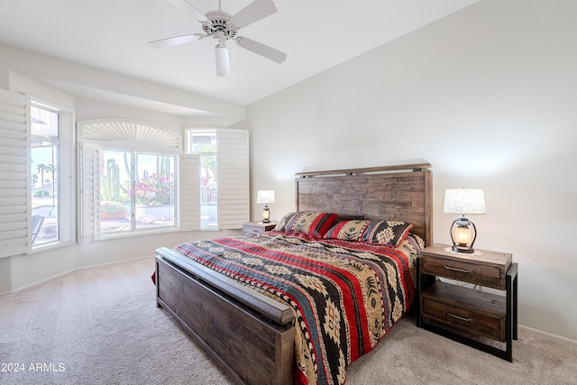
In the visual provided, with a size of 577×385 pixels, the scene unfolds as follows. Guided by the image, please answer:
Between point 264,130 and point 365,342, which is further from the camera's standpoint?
point 264,130

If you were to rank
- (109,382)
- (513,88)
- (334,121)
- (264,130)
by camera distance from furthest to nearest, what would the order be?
(264,130) > (334,121) > (513,88) > (109,382)

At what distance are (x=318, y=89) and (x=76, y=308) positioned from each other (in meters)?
4.12

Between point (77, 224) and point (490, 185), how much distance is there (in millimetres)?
5504

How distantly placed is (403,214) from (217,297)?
2173 mm

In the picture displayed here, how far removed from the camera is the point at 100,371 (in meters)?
1.79

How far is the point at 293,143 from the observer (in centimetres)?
438

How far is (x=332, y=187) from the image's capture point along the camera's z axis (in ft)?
11.9

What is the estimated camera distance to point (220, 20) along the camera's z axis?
204 cm

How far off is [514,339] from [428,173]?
159 centimetres

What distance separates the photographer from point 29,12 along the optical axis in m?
2.54

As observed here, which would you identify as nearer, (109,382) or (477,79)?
(109,382)

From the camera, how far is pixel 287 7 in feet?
8.18

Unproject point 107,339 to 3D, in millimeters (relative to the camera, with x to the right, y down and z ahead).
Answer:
(-1540, 1252, 2172)

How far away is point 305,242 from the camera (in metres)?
2.75

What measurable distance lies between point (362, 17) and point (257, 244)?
2609 mm

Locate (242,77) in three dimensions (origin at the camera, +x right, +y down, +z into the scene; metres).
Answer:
(-0.74, -1.82, 4.05)

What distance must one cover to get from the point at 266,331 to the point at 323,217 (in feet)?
6.88

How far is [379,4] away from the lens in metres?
2.48

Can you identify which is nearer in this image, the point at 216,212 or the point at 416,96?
the point at 416,96

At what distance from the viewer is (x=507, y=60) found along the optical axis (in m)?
2.31

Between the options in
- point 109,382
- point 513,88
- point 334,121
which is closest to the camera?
point 109,382

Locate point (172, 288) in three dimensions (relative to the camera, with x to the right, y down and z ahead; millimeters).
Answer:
(-1099, 915, 2418)
